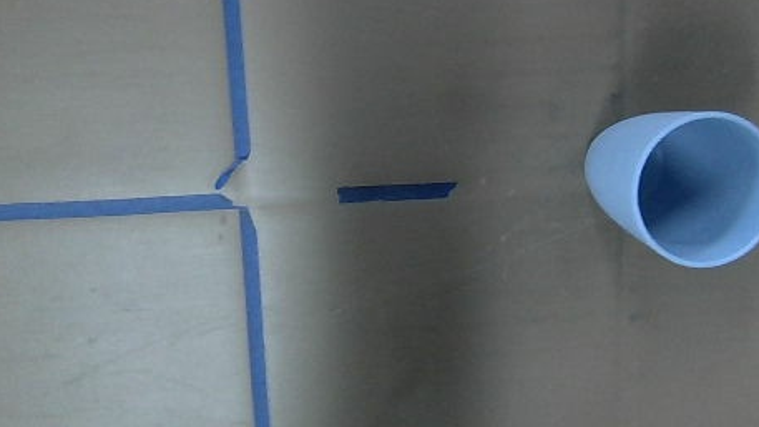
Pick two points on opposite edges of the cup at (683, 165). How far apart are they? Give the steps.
True span ≈ 7.7 cm
Edges: (683, 112), (683, 265)
Span in the image = 265 - 112 = 153 px
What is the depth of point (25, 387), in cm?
47.3
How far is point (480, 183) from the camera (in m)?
0.48
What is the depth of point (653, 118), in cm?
41.5
